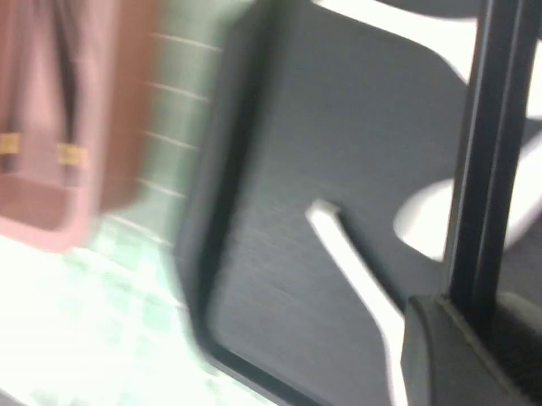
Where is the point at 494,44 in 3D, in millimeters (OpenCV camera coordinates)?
(39, -28, 91)

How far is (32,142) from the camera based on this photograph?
1.556 ft

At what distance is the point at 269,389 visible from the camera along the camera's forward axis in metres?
0.365

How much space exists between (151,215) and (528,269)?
0.270 metres

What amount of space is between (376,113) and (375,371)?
16.7 cm

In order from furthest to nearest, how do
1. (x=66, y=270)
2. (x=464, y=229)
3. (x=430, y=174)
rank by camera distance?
(x=66, y=270), (x=430, y=174), (x=464, y=229)

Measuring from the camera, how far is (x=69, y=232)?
1.212 ft

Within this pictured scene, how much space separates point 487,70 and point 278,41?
0.932 feet

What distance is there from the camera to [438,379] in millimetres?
79

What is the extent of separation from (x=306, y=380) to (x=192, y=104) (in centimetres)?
22.4

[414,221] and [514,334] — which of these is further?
[414,221]

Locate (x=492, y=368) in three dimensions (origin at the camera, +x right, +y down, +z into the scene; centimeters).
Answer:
(3.5, 2.6, 8.3)

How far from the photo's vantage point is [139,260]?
412mm

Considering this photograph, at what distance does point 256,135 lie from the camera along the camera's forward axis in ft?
1.219

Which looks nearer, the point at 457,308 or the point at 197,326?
the point at 457,308

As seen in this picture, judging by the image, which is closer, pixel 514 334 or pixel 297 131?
pixel 514 334

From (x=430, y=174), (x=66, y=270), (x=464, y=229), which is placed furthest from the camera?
(x=66, y=270)

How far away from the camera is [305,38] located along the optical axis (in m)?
0.360

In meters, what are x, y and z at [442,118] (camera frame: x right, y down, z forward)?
(0.105, -0.052, 0.318)

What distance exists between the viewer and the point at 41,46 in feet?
1.535

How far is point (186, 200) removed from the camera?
1.289 ft

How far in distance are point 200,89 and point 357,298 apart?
199 millimetres
